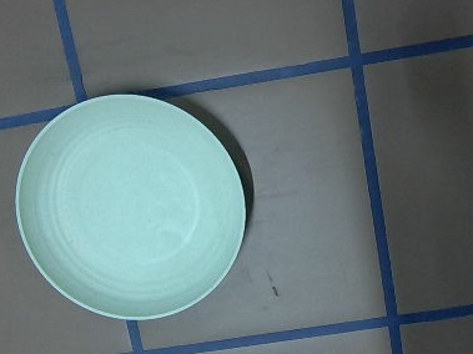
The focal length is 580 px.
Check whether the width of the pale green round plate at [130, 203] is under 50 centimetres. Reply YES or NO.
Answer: YES
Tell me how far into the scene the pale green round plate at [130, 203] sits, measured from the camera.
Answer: 52.5 centimetres
